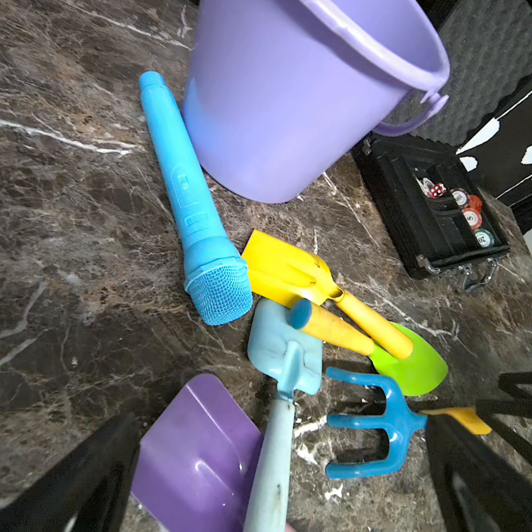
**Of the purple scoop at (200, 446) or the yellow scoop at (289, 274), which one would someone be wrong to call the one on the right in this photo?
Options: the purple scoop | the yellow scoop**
the purple scoop

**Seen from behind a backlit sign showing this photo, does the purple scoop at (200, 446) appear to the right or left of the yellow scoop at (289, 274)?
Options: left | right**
right

